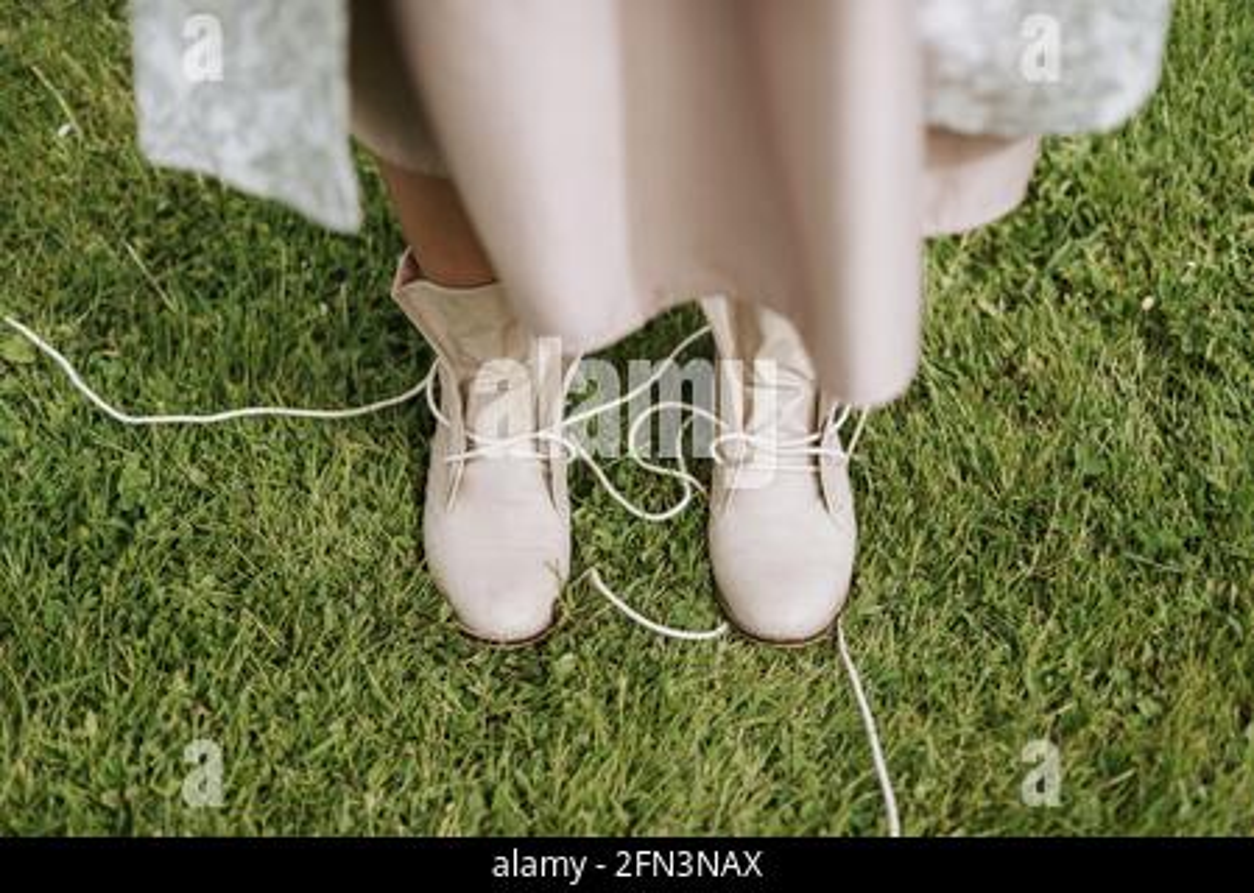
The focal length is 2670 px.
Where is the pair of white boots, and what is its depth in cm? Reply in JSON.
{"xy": [534, 503], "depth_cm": 171.2}
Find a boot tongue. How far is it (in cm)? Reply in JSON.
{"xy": [501, 406], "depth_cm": 168.5}
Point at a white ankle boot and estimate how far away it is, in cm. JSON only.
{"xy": [492, 461], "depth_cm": 170.9}
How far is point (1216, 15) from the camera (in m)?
2.004
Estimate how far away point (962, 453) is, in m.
1.764
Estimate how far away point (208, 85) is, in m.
1.329
